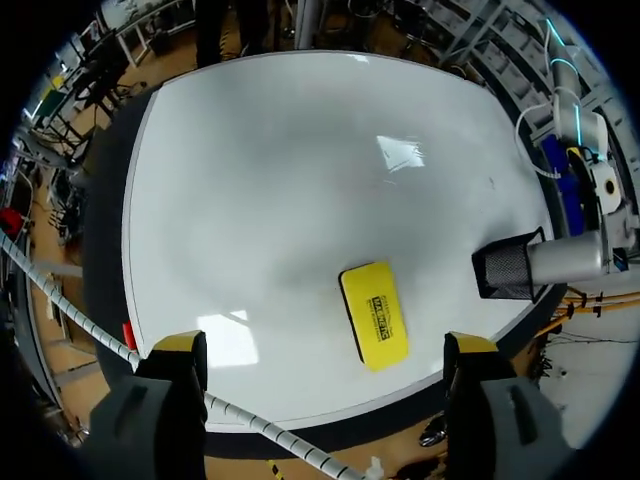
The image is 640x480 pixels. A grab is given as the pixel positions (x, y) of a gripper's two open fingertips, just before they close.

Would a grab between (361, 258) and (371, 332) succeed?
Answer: No

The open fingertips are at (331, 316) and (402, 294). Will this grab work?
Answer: Yes

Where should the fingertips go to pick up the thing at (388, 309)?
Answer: [[339, 327], [401, 304]]

